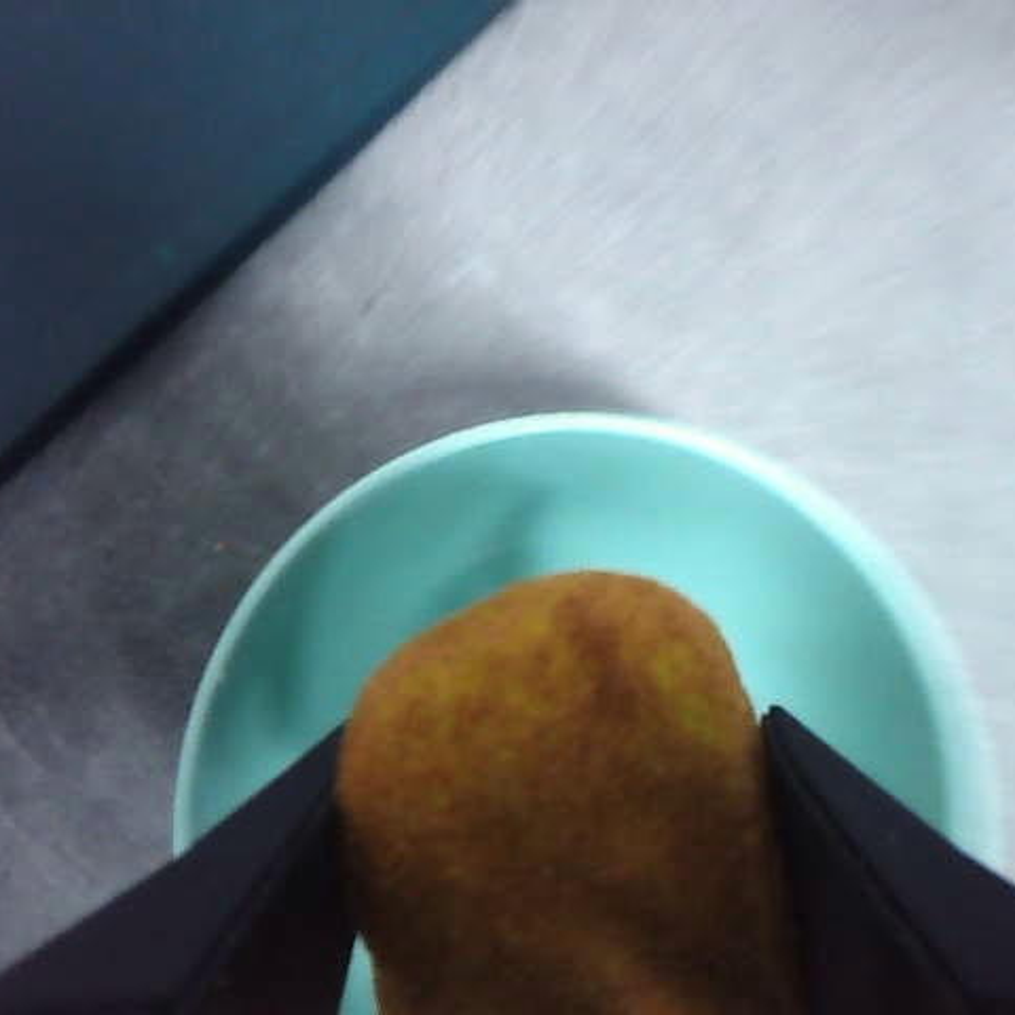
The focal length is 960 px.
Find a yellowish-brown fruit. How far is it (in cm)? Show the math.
Position in the image: (552, 783)
Edge pixels: (347, 836), (764, 782)
Size in pixels = √((764 - 347)² + (836 - 782)²) = 420 px
Physical size ≈ 4.3 cm
Distance = focal length × physical size / size in pixels = 960 × 4.3 / 420 = 9.8 cm
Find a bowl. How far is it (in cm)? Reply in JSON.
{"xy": [493, 506], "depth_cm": 17.4}
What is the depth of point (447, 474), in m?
0.161
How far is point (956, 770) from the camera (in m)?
0.153
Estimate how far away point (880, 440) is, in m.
0.222
